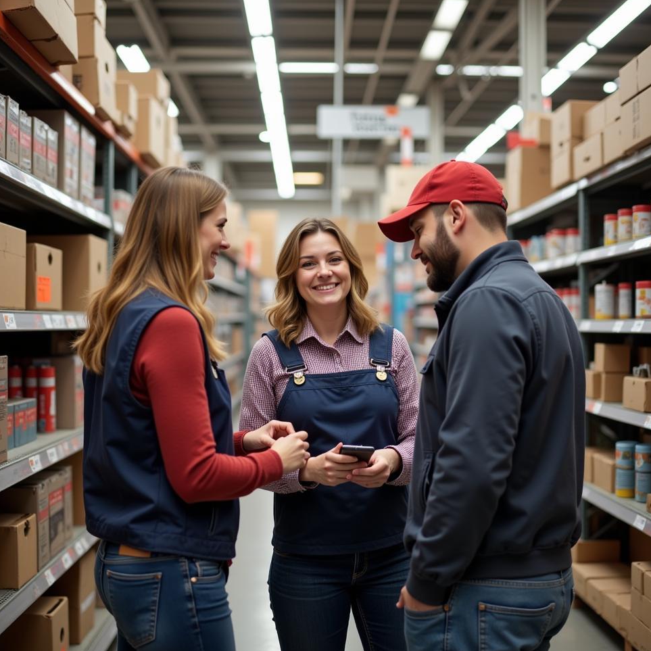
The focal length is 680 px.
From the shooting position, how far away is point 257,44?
7.62 meters

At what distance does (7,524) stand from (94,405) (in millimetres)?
1199

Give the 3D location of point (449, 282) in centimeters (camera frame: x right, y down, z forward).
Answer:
(29, -10, 163)

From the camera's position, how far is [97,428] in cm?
149

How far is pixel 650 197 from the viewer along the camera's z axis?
4.00 meters

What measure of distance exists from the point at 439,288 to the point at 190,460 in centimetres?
70

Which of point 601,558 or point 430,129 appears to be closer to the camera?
point 601,558

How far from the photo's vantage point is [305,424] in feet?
6.34

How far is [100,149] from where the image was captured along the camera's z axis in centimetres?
371

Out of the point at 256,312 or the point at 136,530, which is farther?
the point at 256,312

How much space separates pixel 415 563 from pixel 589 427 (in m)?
2.94

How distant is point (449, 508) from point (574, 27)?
9349 millimetres

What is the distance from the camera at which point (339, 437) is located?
6.28 ft

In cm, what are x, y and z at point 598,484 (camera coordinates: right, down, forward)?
(145, 84, 364)

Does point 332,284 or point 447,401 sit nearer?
point 447,401

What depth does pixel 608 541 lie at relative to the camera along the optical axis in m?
3.96

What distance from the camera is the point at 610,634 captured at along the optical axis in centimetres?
350

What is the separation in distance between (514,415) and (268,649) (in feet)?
8.27

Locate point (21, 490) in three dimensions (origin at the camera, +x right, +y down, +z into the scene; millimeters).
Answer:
(-1183, 643, 2652)

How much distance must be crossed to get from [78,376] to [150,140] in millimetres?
1607

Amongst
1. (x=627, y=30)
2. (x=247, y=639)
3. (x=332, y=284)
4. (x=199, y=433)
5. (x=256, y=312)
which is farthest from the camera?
(x=256, y=312)

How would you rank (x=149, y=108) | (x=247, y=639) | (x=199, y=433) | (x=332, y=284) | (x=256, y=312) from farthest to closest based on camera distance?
(x=256, y=312) > (x=149, y=108) > (x=247, y=639) > (x=332, y=284) > (x=199, y=433)

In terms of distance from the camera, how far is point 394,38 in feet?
32.5
